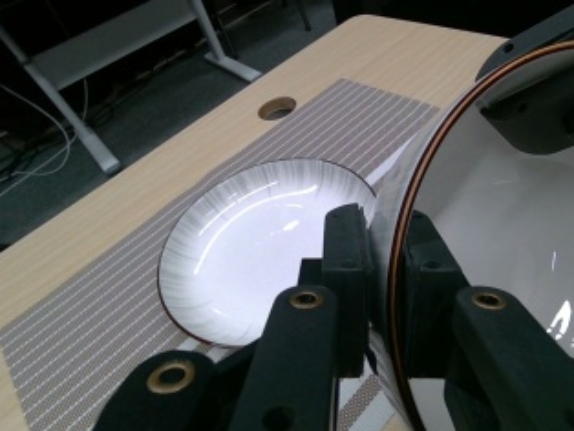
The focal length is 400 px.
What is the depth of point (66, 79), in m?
1.617
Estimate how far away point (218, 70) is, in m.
2.057
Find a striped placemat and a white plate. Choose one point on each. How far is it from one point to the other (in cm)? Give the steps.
Striped placemat: at (99, 325), depth ~ 32.7 cm
White plate: at (244, 234), depth ~ 35.0 cm
Gap across the image ~ 13.7 cm
Depth gap = 35.0 - 32.7 = 2.3 cm
Total distance = sqrt(gap across the image**2 + depth gap**2) = sqrt(13.7**2 + 2.3**2) = 13.9 cm
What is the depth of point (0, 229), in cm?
149.8
